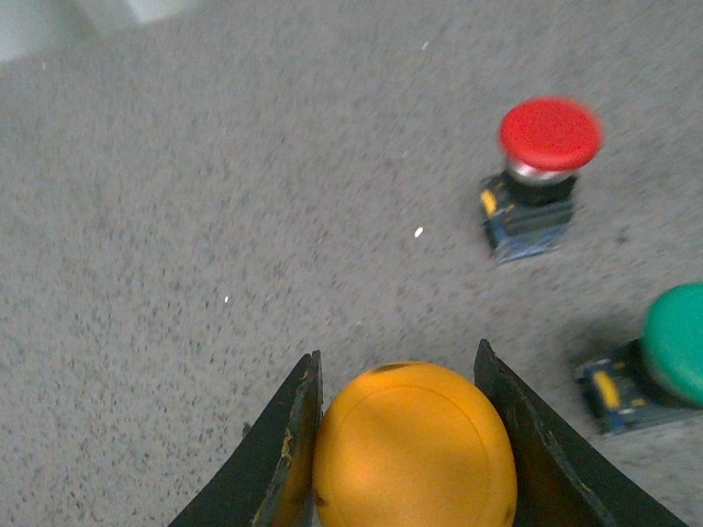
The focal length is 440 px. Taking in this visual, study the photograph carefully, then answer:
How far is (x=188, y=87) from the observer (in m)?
0.351

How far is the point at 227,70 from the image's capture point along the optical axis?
1.159 feet

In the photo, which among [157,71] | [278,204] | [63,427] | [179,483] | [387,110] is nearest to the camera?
[179,483]

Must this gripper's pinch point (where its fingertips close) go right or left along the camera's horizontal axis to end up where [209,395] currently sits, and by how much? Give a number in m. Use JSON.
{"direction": "left", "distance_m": 0.079}

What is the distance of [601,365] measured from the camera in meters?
0.160

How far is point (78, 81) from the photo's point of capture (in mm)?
385

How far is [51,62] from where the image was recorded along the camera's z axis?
410mm

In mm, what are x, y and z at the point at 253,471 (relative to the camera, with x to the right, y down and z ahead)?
(-15, 30, 65)

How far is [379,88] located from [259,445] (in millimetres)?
289

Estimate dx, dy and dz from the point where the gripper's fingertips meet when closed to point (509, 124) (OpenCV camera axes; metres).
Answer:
(0.055, -0.080, 0.074)

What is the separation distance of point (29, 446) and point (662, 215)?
34.3cm

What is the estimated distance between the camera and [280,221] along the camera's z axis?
26.4 cm

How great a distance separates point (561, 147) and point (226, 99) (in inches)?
10.12

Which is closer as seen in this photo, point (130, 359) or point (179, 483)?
point (179, 483)

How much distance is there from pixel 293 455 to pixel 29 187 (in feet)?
1.157

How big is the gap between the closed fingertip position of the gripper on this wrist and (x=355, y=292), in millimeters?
131

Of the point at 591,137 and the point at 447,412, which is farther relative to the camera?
the point at 591,137

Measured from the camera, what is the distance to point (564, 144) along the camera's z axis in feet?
0.544

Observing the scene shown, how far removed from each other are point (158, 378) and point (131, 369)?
1.8cm

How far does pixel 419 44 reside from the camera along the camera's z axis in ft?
1.078

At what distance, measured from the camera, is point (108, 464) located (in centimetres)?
20.7

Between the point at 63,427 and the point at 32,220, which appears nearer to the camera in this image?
the point at 63,427

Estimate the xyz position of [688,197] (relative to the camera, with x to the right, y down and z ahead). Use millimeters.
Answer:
(177, -38, 228)

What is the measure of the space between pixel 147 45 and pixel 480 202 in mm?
341

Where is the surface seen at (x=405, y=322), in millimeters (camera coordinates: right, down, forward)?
(27, 26, 219)

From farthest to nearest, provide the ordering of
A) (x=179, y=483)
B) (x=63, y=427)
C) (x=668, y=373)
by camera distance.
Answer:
(x=63, y=427) > (x=179, y=483) > (x=668, y=373)

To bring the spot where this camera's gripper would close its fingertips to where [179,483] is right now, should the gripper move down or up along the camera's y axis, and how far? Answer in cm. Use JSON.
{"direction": "down", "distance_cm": 7.6}
